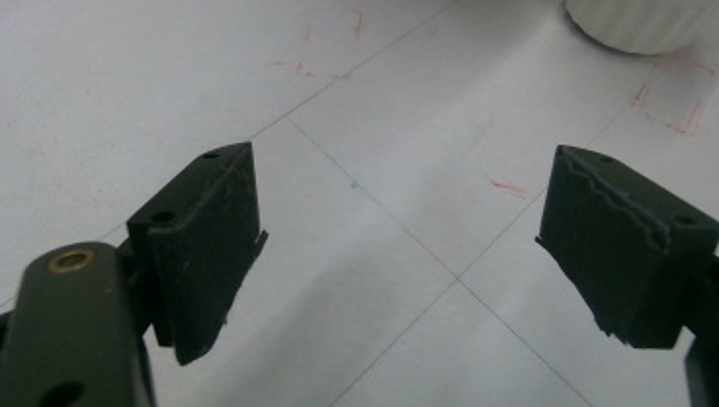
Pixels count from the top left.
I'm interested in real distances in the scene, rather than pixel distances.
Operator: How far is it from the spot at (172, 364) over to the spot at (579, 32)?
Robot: about 8.5 inches
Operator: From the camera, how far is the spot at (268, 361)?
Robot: about 5.0 inches
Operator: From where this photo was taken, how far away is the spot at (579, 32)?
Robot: about 7.7 inches
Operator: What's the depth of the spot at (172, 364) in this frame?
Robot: about 5.0 inches
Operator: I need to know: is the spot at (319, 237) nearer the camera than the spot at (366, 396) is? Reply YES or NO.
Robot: NO
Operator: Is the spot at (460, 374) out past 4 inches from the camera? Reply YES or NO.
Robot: YES
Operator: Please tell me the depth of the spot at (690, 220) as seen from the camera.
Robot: about 2.7 inches
